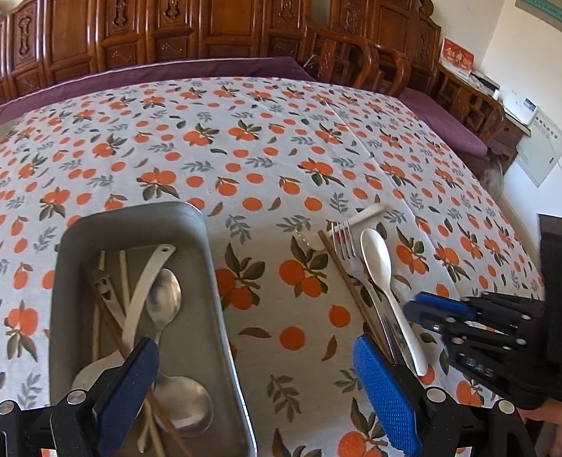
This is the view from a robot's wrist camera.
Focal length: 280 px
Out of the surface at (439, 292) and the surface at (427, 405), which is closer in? the surface at (427, 405)
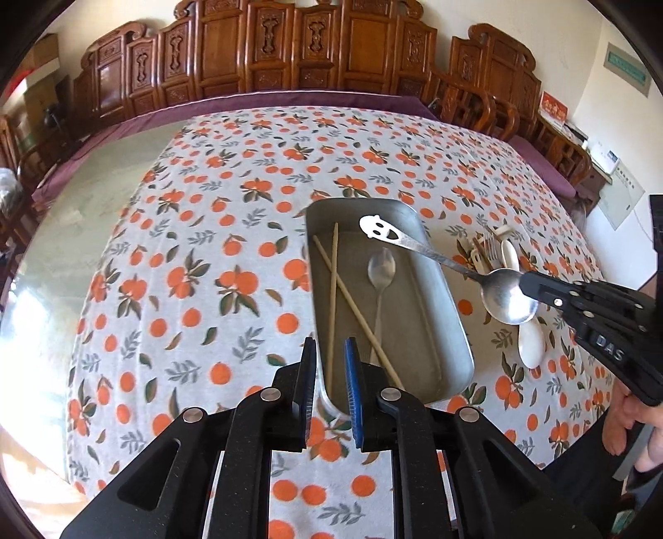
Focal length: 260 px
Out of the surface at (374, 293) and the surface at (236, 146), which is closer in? the surface at (374, 293)
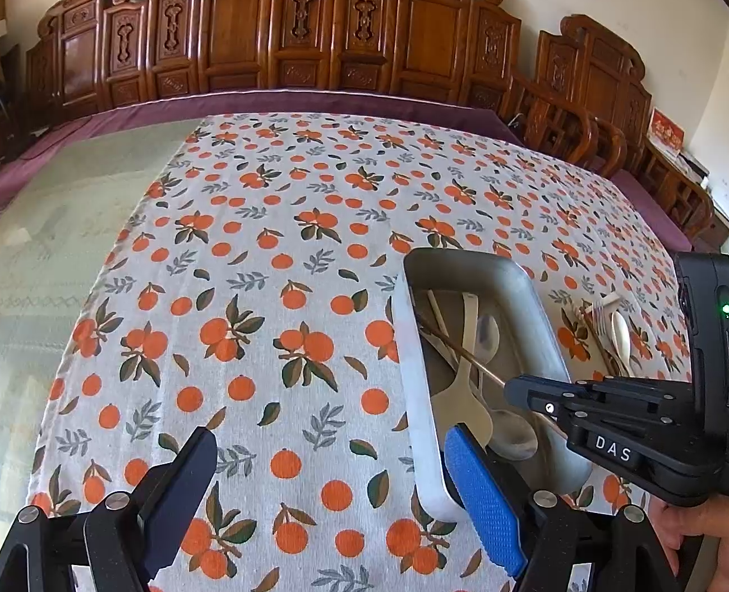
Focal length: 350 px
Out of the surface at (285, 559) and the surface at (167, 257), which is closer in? the surface at (285, 559)
